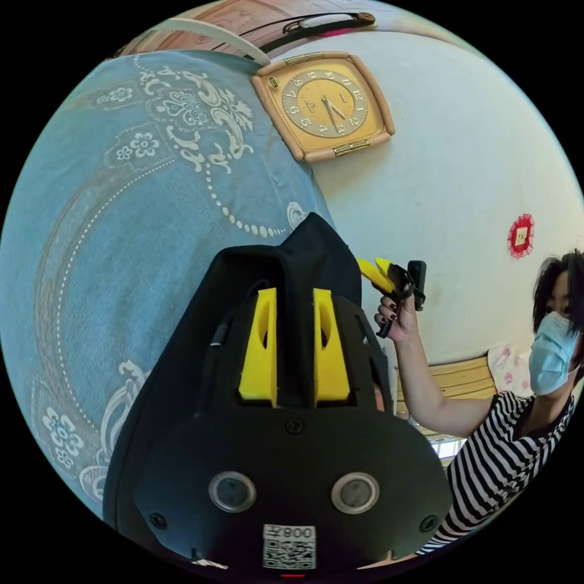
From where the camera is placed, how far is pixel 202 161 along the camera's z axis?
181 millimetres

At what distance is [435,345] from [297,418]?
1918 mm

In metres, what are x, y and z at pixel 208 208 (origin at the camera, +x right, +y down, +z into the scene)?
(-0.114, -0.115, 0.192)

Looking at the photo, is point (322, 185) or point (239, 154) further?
point (322, 185)

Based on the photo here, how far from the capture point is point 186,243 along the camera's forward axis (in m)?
0.165

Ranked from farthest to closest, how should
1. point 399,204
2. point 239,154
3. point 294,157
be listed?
point 399,204 → point 294,157 → point 239,154

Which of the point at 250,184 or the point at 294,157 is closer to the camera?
the point at 250,184

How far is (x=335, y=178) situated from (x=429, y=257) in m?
0.641

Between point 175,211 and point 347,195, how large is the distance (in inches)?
28.42

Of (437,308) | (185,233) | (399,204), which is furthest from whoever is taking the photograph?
(437,308)

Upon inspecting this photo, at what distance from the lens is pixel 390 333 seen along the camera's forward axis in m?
0.353

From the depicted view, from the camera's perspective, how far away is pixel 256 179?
289 mm

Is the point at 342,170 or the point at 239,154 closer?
the point at 239,154

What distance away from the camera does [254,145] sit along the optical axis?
28.9 cm

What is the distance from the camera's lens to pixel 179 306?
153 mm

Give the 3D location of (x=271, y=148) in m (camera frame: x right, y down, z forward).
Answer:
(-0.061, -0.389, 0.348)

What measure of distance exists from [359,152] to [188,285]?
76.1 centimetres

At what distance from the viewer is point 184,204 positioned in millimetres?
162

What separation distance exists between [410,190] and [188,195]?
2.685ft

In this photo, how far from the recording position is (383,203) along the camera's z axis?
2.101ft

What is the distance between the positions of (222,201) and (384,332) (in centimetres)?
39.8

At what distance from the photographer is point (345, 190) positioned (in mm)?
648

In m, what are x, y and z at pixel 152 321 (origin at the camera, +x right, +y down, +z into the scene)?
(-0.132, 0.024, 0.125)
